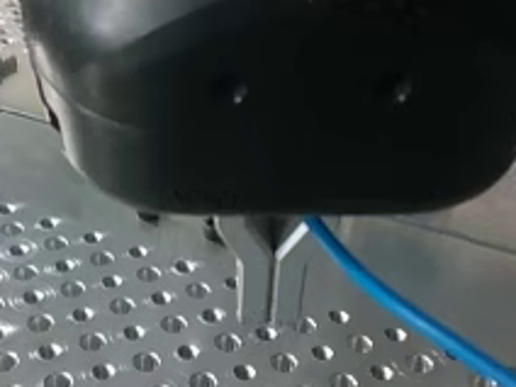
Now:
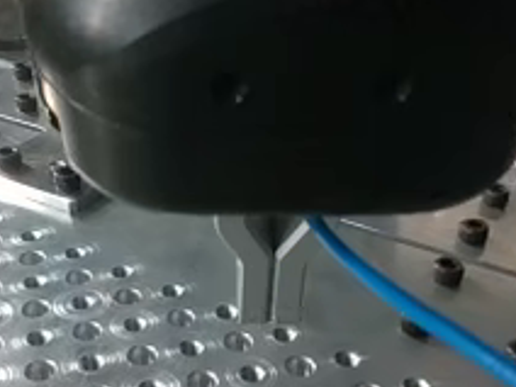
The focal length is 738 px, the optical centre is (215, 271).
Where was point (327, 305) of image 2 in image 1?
[85, 201]
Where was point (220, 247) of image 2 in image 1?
[9, 162]
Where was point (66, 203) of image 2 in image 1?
out of view
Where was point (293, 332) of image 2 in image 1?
[55, 220]
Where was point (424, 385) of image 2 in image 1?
[144, 251]
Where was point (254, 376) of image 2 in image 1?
[20, 250]
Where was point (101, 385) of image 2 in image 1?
out of view
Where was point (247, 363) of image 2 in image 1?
[16, 243]
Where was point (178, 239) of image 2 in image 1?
out of view
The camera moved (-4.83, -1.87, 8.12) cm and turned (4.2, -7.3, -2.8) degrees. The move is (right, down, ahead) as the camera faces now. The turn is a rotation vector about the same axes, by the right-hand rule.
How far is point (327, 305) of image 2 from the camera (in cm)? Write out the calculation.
Match in image 1: (85, 201)
Lens distortion: small
Corrected for the turn = (85, 201) rotated by (-4.2, 7.3, 2.8) degrees = (183, 252)
Parallax in x = 183 - 327 = -144 px
Pixels from centre = 183 - 215 = -32 px
Depth = (focal length * move right - pixels from centre * move ahead) / parallax = (738 * (-4.83) - (-32) * 8.12) / (-144) = (-3564.54 - (-259.84)) / (-144) = -3304.7 / (-144) = 22.9 cm
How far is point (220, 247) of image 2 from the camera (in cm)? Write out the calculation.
Match in image 1: (9, 162)
Lens distortion: small
Corrected for the turn = (9, 162) rotated by (-4.2, 7.3, 2.8) degrees = (113, 212)
Parallax in x = 113 - 220 = -107 px
Pixels from centre = 113 - 215 = -102 px
Depth = (focal length * move right - pixels from centre * move ahead) / parallax = (738 * (-4.83) - (-102) * 8.12) / (-107) = (-3564.54 - (-828.24)) / (-107) = -2736.3 / (-107) = 25.6 cm
